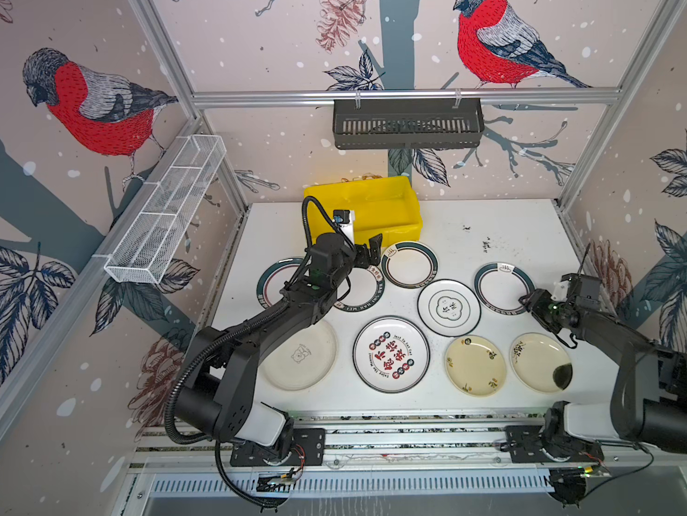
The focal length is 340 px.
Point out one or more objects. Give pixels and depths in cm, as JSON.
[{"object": "white plate red characters", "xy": [391, 354], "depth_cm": 88.0}]
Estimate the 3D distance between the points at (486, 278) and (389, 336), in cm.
34.8
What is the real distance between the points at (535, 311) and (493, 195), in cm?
56.5
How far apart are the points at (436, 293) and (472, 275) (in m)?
0.134
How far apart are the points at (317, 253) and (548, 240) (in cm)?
83.7
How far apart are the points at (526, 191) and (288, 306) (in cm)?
100.2
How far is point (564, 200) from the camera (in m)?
1.258
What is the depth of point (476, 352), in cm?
88.5
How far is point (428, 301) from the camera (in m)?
0.980
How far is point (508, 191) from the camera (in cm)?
125.1
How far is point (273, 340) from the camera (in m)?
0.530
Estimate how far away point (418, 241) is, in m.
1.123
